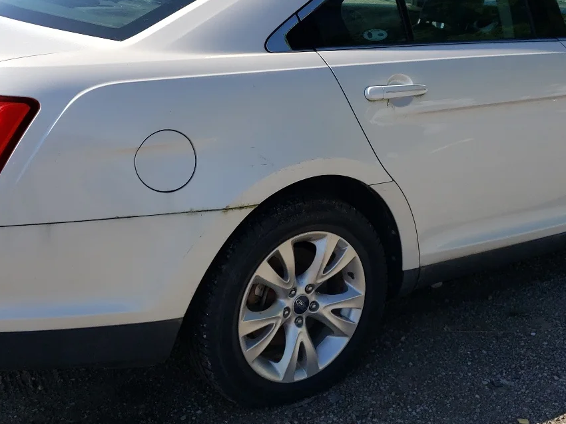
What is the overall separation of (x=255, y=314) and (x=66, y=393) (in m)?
0.84

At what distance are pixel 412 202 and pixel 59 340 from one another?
137 centimetres

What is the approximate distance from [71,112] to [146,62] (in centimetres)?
31

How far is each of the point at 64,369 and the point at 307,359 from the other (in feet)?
3.00

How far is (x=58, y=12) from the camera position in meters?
3.00

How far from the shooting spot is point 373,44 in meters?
3.00

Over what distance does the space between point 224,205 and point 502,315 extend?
1.76m

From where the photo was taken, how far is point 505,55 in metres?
3.26

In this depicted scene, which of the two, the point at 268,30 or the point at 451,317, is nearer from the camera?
the point at 268,30

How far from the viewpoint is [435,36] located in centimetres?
318

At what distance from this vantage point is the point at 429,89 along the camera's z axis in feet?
9.85

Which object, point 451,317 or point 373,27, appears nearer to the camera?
point 373,27

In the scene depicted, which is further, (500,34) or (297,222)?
(500,34)

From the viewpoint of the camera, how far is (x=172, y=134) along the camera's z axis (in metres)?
2.46

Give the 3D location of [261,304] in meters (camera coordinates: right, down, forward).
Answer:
(-0.08, 0.33, 2.93)

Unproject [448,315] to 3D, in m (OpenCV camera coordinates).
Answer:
(0.77, 0.48, 3.76)

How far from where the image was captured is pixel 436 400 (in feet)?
10.2

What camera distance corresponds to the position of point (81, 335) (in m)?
2.51

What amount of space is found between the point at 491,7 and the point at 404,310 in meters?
1.43

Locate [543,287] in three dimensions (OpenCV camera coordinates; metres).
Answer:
(1.30, 0.38, 4.04)

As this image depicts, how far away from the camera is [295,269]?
290 centimetres
